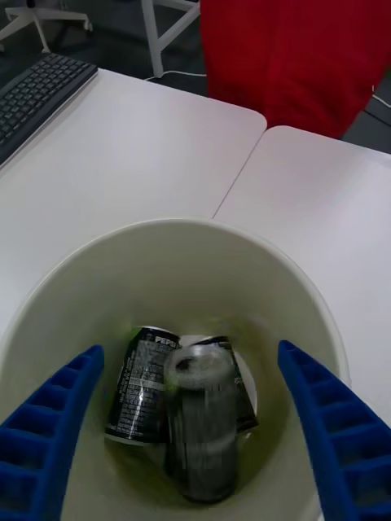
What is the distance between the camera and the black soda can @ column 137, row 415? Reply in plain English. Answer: The camera is 28.2 centimetres from the black soda can @ column 137, row 415.
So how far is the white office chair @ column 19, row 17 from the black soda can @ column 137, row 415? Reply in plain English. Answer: They're about 335.4 centimetres apart.
